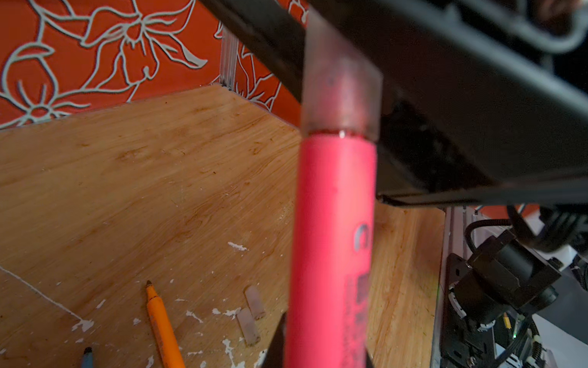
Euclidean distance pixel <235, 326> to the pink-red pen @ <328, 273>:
30.8 cm
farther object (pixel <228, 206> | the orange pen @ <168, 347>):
pixel <228, 206>
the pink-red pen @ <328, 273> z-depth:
4.7 cm
